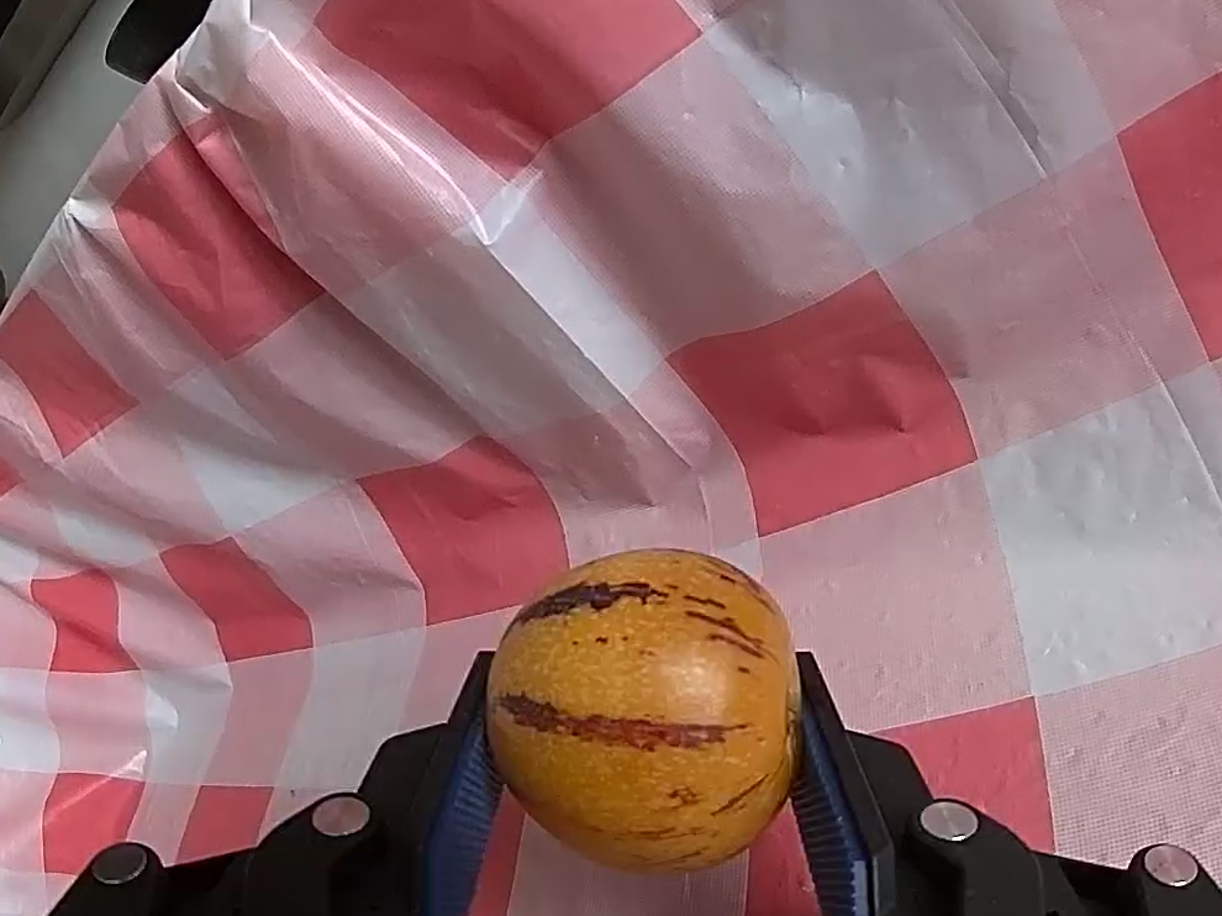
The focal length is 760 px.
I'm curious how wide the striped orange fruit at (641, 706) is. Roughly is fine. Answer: approximately 42 millimeters
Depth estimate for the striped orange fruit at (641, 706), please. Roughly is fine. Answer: approximately 87 millimeters
